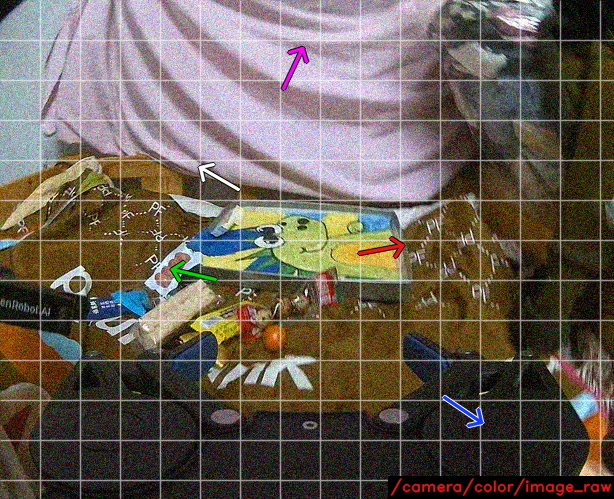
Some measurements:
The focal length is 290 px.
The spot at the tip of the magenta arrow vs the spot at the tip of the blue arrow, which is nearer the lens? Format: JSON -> {"answer": "spot at the tip of the blue arrow"}
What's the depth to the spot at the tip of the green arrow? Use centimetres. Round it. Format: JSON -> {"answer_cm": 39}
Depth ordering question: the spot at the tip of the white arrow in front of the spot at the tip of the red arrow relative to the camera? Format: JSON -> {"answer": false}
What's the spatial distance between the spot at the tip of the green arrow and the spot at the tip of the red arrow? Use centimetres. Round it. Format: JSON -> {"answer_cm": 38}
